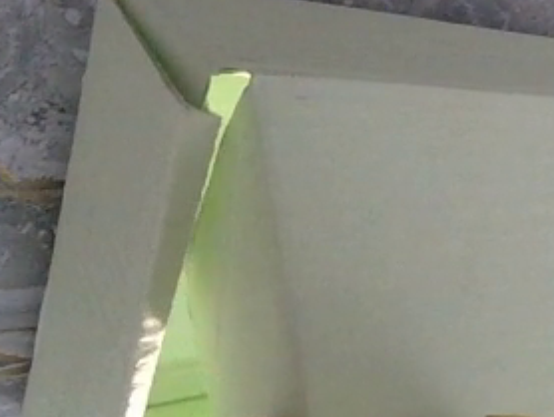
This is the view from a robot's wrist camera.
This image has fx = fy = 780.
**Question:** The spot at pixel (104, 82): more than 6.7 centimetres from the lens or not?
**Answer:** yes

**Question:** Quick one: depth of the spot at pixel (210, 222) (cm)? Digits only.
**Answer:** 10.7

**Question:** Is the spot at pixel (525, 206) out past 20 centimetres from the camera?
**Answer:** no

**Question:** Camera-to-spot at pixel (381, 10) range (cm)? Digits only.
**Answer:** 16.1

**Question:** Need depth of the spot at pixel (196, 8) from the camera. Answer in cm. Digits only.
**Answer:** 12.1

**Question:** The spot at pixel (493, 40) is how far from the camera (cm)? Digits only.
**Answer:** 15.0

**Question:** distance between the spot at pixel (381, 10) and the spot at pixel (527, 150) (cm)? Digits only.
**Answer:** 6.1

